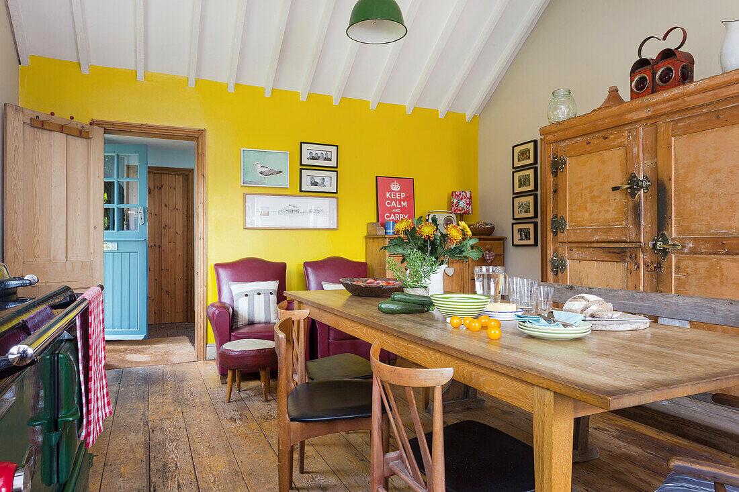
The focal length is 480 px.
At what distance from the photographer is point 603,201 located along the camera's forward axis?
3.24 metres

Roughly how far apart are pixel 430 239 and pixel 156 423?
2.03 m

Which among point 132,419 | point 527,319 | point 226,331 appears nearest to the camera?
point 527,319

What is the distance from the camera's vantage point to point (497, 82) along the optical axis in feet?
17.6

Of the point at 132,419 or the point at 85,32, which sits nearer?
the point at 132,419

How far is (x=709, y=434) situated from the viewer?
8.39 ft

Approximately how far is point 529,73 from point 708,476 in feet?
15.2

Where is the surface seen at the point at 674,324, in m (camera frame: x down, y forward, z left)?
(0.40, 2.41, -1.54)

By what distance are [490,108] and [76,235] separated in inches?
174

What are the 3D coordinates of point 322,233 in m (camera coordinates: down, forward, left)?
(-0.13, 4.98, 0.49)

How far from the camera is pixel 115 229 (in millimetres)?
5367

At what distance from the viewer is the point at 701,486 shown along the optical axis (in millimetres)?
1204

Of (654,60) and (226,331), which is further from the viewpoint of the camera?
(226,331)

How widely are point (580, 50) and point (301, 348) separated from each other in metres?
3.91

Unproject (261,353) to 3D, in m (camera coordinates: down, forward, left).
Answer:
(0.74, 3.29, 0.75)

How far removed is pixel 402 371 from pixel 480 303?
0.68 meters

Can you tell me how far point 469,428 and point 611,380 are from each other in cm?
69

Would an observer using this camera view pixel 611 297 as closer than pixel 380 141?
Yes

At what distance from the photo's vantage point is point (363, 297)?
8.55 feet

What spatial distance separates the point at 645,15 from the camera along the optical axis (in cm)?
383

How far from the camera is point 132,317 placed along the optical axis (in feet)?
17.8

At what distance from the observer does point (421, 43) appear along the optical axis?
15.4 ft

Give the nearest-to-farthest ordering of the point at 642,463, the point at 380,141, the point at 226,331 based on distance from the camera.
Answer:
the point at 642,463, the point at 226,331, the point at 380,141
